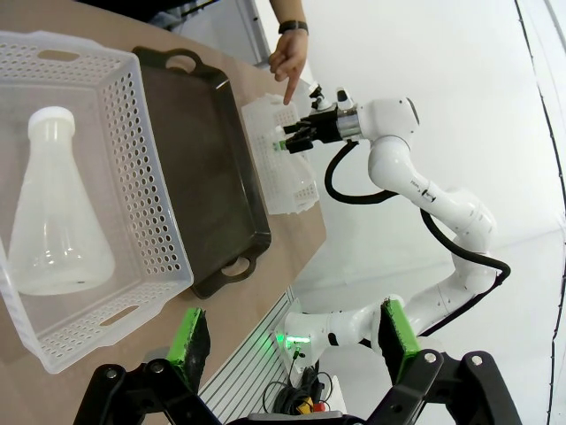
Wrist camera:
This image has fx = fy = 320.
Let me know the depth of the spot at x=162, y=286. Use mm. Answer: 352 millimeters.
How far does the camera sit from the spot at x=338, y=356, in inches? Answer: 77.6 inches.
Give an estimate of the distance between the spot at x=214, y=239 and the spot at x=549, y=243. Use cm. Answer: 202.3 centimeters.
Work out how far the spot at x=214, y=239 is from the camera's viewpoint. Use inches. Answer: 21.1 inches.
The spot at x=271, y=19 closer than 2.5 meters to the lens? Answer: Yes.
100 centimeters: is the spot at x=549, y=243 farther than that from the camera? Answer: Yes.
